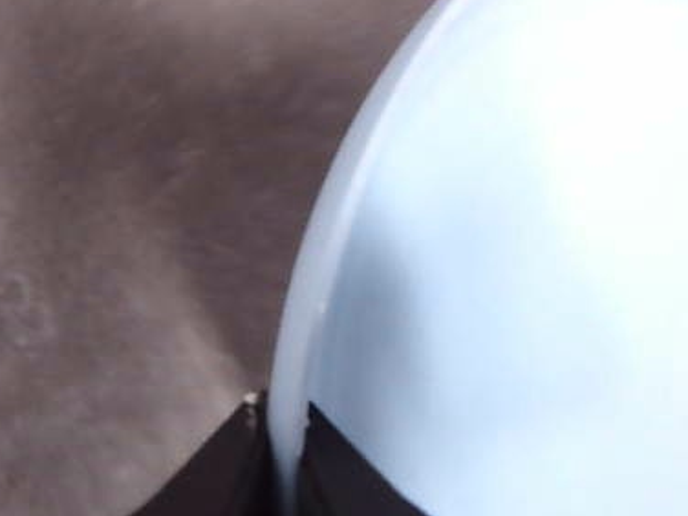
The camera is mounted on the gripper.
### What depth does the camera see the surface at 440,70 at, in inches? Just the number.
6.0

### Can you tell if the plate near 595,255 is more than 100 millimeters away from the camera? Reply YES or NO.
YES.

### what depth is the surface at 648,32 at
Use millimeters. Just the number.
184

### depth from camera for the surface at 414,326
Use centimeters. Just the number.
15.6

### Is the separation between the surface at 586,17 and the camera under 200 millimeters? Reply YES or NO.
YES.

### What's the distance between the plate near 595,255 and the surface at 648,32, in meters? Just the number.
0.049

